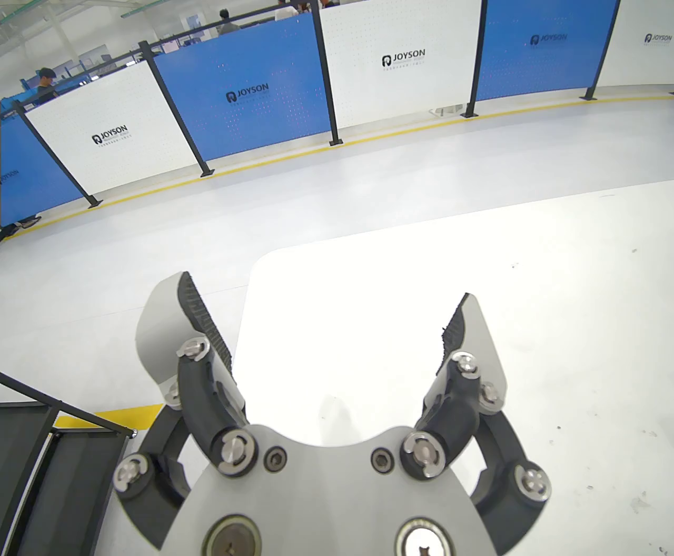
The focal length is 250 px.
The z-distance from the camera to the spot at pixel (x=465, y=432) is 67 mm.
Comparing the spot at pixel (x=588, y=368) with the spot at pixel (x=563, y=45), the object at greater depth is the spot at pixel (x=563, y=45).
The z-distance from the camera to the spot at pixel (x=584, y=364) is 240 mm.
The distance separating the spot at pixel (x=554, y=311) and the spot at pixel (x=588, y=368) is roughly 72 mm.
The camera is separated from the spot at pixel (x=554, y=311) by 284 mm.
From the lens, the spot at pixel (x=524, y=53) is about 2028 mm away.
The spot at pixel (x=261, y=93) is at a depth of 2140 mm.
